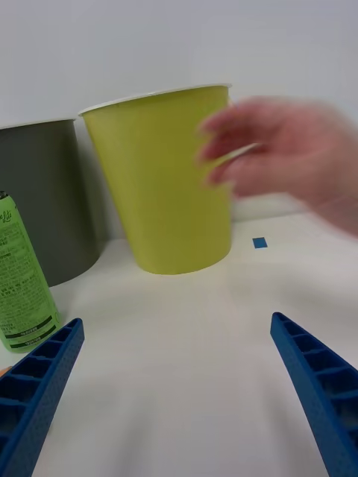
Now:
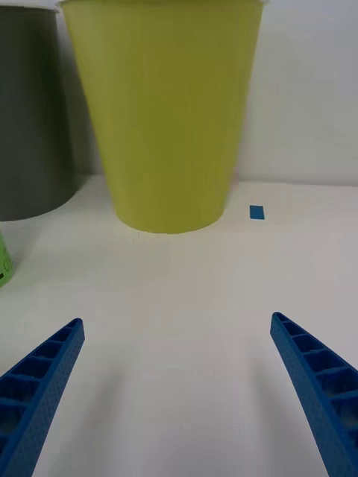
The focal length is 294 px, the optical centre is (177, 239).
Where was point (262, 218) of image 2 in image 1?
[265, 246]
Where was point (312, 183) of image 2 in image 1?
[303, 213]
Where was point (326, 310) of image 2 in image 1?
[334, 304]
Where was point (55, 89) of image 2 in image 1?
[78, 174]
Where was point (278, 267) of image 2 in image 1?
[286, 280]
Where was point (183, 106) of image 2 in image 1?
[181, 166]
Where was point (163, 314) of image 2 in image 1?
[195, 332]
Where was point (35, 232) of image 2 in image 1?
[72, 292]
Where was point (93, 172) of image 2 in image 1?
[112, 237]
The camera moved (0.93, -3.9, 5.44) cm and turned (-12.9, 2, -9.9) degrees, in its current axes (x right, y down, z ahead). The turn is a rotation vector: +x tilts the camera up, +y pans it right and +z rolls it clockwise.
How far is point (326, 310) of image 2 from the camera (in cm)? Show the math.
Match in image 1: (334, 304)
Lens distortion: small
Corrected for the turn = (334, 304) rotated by (12.9, -2, 9.9) degrees = (309, 260)
Shift in y = 260 - 310 = -50 px
Pixels from centre = 260 - 239 = 21 px
Depth = (focal length · move down - pixels from centre · move ahead) / shift = (294 · (-3.9) - 21 · 5.44) / (-50) = (-1146.6 - 114.24) / (-50) = -1260.84 / (-50) = 25.2 cm
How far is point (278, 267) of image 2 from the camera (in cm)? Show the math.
Match in image 1: (286, 280)
Lens distortion: small
Corrected for the turn = (286, 280) rotated by (12.9, -2, 9.9) degrees = (270, 231)
Shift in y = 231 - 267 = -36 px
Pixels from centre = 231 - 239 = -8 px
Depth = (focal length · move down - pixels from centre · move ahead) / shift = (294 · (-3.9) - (-8) · 5.44) / (-36) = (-1146.6 - (-43.52)) / (-36) = -1103.08 / (-36) = 30.6 cm
